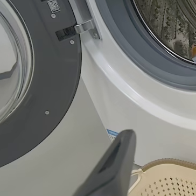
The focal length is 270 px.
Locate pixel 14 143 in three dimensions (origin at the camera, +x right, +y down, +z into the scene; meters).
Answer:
(-0.147, 0.085, 0.558)

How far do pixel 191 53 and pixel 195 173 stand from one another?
24.9cm

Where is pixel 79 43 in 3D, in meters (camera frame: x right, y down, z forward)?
(-0.030, -0.102, 0.531)

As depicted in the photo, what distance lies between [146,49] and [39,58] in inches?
7.40

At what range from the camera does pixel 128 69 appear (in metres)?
0.532

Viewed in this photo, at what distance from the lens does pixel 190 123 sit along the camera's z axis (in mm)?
464

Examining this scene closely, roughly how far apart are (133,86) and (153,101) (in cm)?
5.3

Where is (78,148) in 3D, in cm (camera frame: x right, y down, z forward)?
(-5.2, 16.4, 89.7)

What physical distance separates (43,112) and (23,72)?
0.281 feet

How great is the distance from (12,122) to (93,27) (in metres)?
0.228

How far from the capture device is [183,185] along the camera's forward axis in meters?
0.510

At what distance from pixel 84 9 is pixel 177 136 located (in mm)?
299

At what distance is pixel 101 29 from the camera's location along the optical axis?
0.525 m

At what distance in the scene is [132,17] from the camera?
1.668 feet

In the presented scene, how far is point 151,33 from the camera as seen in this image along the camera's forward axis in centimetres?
52.5

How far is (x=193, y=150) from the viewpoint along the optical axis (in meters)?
0.486

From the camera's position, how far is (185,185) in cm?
50.7

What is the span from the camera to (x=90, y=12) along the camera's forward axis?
0.516 meters
